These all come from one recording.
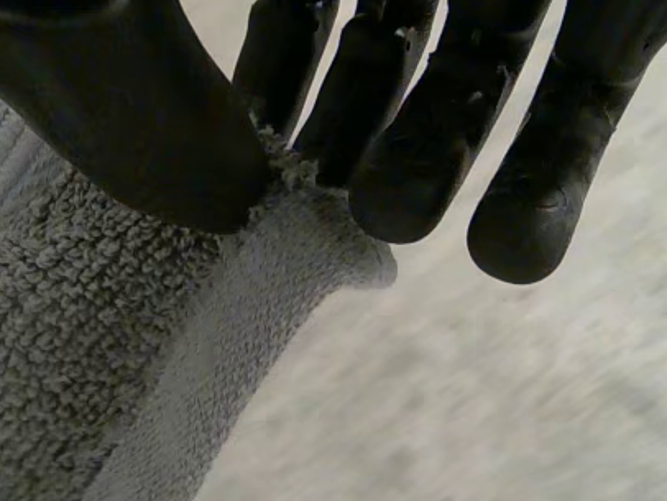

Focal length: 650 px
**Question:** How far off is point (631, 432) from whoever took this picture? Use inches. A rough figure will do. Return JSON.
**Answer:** {"value_in": 19}

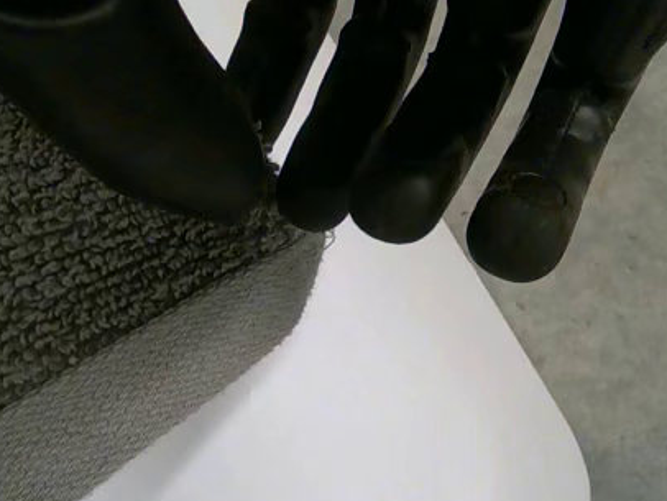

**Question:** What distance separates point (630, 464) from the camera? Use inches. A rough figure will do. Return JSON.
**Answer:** {"value_in": 23}

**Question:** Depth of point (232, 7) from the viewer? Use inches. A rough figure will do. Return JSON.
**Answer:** {"value_in": 18}

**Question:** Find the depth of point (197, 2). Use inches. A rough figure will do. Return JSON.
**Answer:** {"value_in": 16}

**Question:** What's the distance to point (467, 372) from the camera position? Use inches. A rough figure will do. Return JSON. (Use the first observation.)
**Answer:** {"value_in": 20}

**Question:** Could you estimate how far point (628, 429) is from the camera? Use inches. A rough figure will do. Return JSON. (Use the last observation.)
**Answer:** {"value_in": 23}

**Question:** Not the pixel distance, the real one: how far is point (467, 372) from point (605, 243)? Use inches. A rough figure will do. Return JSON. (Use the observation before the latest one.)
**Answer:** {"value_in": 6}

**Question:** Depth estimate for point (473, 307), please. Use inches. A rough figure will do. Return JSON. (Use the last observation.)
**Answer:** {"value_in": 20}

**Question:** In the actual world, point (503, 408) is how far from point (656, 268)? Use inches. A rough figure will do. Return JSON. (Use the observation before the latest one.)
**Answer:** {"value_in": 6}

